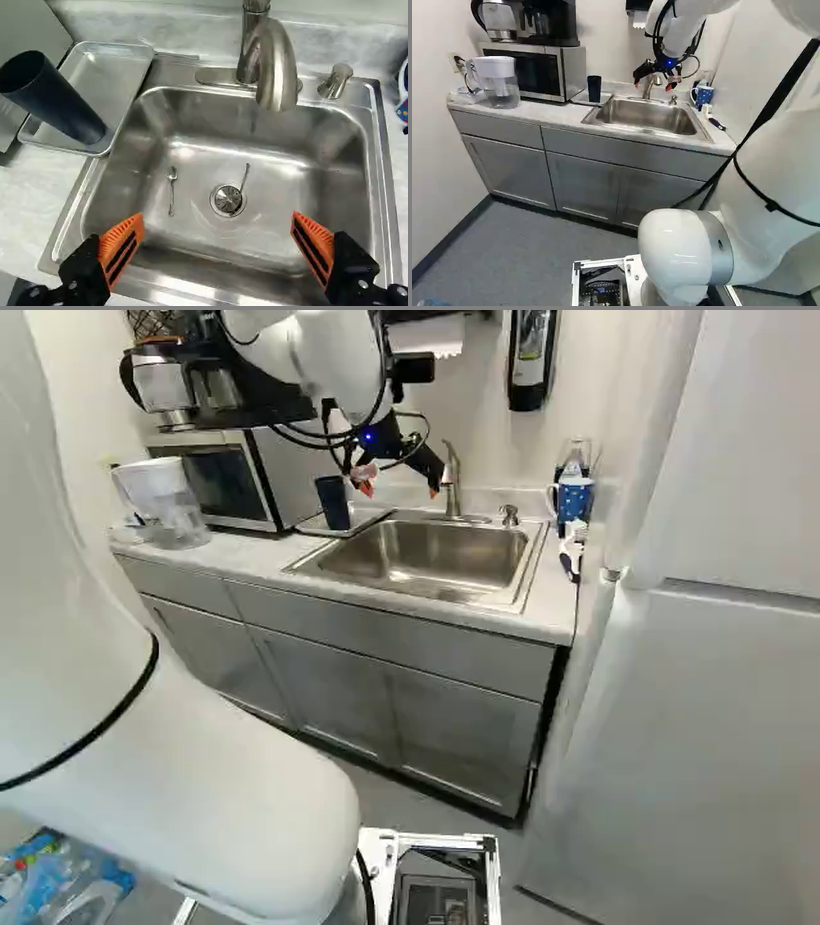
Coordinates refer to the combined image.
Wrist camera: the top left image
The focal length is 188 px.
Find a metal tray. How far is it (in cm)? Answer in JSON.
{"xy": [128, 60], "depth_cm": 50.4}
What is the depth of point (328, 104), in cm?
42.5
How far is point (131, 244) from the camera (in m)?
0.159
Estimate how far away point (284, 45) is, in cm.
21.3
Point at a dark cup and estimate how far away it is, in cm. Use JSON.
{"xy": [56, 99], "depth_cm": 29.8}
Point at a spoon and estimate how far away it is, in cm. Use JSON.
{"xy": [172, 177], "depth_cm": 59.3}
